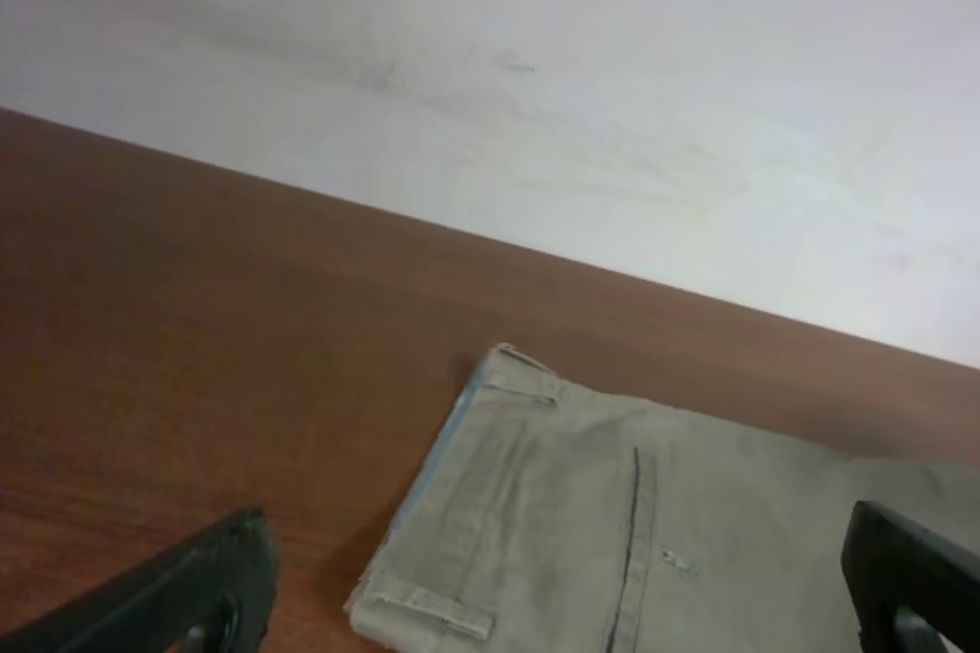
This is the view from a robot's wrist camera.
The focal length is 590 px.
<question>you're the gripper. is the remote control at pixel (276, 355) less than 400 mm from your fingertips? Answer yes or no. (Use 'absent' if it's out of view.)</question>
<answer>absent</answer>
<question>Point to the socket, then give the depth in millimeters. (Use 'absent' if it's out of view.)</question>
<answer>absent</answer>
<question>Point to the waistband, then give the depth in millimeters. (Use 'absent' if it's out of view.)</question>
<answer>(499, 481), 338 mm</answer>
